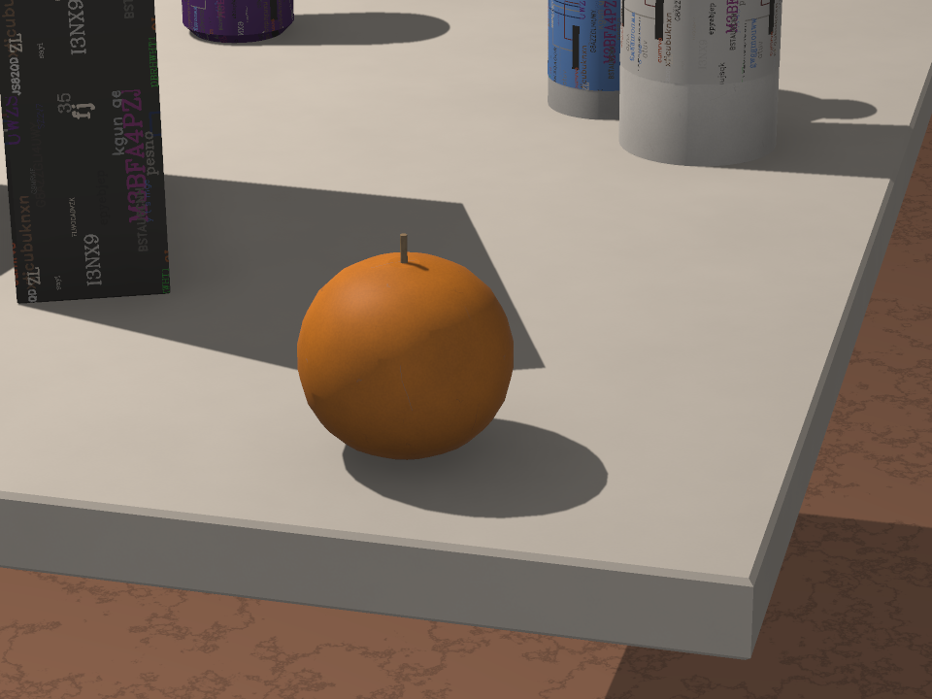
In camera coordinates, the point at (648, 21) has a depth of 1180 mm.
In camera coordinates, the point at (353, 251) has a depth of 1093 mm.
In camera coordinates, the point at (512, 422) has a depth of 926 mm.
